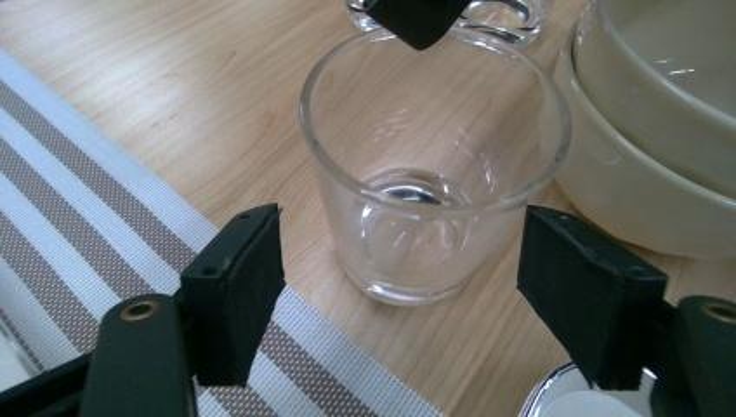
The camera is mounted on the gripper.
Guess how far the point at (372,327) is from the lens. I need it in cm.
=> 15.3 centimeters.
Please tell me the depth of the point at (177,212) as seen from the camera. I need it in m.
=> 0.182 meters.
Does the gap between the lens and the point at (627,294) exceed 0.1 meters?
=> No.
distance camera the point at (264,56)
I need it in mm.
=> 246 millimeters.
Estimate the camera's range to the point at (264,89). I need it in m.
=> 0.229 meters.
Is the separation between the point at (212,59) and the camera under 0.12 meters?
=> No.
